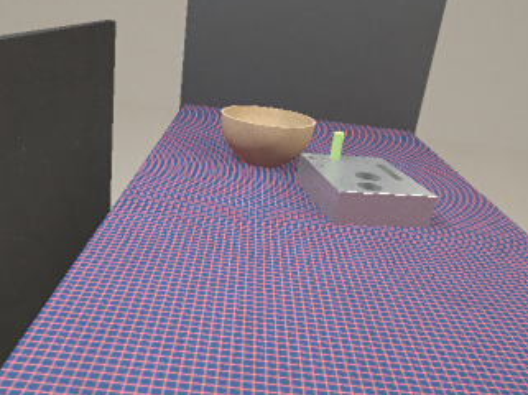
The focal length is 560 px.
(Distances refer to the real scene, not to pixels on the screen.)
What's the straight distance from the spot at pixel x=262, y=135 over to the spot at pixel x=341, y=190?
21 centimeters
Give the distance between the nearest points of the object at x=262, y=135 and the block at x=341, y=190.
3 centimeters
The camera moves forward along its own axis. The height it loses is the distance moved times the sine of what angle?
19 deg
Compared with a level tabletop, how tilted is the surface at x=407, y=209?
90 deg
